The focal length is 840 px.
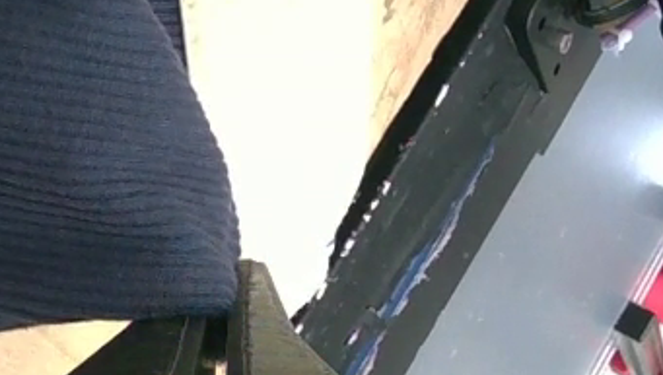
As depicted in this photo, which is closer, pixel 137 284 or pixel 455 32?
pixel 137 284

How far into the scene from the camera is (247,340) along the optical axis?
0.101 meters

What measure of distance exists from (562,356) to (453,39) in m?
0.401

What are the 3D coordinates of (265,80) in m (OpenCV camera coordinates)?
(-0.012, -0.018, 0.143)

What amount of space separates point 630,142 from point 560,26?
227 mm

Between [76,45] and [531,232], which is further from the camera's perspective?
[531,232]

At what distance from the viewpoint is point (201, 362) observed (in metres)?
0.099

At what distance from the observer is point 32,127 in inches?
4.29

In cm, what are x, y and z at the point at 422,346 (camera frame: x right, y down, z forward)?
(4.3, 7.7, 41.9)

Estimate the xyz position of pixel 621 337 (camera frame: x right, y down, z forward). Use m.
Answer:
(0.259, 0.133, 0.786)

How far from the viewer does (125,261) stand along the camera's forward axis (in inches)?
4.55

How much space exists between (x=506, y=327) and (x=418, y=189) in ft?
0.649

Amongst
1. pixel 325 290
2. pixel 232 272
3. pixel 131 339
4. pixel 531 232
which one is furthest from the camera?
pixel 531 232

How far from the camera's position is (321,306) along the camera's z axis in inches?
12.90

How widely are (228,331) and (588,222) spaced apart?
497 millimetres

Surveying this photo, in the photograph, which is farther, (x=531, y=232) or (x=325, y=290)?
(x=531, y=232)

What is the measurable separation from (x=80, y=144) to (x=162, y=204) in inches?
0.55

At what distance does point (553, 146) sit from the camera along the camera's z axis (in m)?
0.454

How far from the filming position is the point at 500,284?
0.475 metres

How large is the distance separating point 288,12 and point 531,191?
1.094 ft

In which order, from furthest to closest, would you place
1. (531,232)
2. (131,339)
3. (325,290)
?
(531,232) > (325,290) > (131,339)

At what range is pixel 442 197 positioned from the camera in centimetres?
37.1

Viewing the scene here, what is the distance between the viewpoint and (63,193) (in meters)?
0.111
